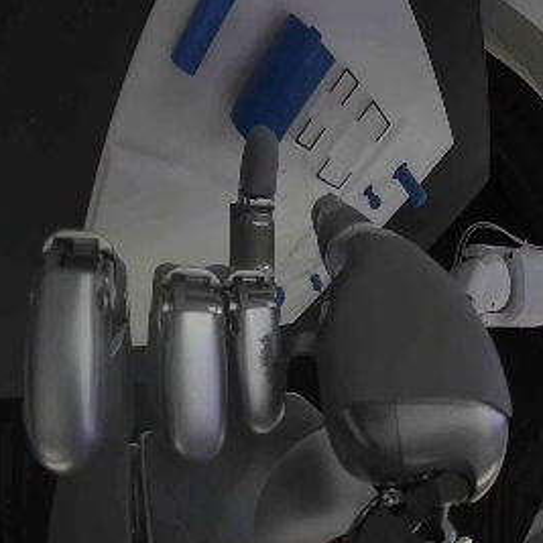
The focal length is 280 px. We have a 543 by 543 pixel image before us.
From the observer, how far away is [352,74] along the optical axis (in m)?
0.175

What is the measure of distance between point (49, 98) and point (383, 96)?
24.0 cm

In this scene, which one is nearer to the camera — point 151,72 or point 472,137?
point 151,72

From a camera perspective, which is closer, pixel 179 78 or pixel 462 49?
pixel 179 78

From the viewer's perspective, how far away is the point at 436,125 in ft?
0.900

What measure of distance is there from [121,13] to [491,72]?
170.1 centimetres

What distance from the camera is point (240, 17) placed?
118 millimetres

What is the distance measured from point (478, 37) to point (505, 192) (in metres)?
1.277

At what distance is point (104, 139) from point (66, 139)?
0.023 m

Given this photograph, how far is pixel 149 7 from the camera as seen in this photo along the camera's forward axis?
97 millimetres

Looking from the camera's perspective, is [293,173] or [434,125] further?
[434,125]

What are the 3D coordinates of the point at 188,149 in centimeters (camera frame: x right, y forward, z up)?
(-5.4, 16.3, 6.2)

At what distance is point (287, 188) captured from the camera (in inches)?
9.31

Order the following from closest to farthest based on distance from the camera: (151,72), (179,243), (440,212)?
1. (151,72)
2. (179,243)
3. (440,212)

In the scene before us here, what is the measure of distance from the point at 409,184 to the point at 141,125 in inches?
10.74

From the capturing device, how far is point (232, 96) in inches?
5.92

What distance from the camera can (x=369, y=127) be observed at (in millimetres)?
199

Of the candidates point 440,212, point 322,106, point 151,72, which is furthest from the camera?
point 440,212

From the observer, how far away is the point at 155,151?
0.153 meters

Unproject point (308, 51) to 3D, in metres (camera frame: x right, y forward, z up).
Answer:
(0.018, 0.119, 0.088)

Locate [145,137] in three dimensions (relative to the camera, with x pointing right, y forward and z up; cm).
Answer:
(-7.5, 14.3, 6.2)

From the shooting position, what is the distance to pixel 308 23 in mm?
134

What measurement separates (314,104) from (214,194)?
0.086 meters
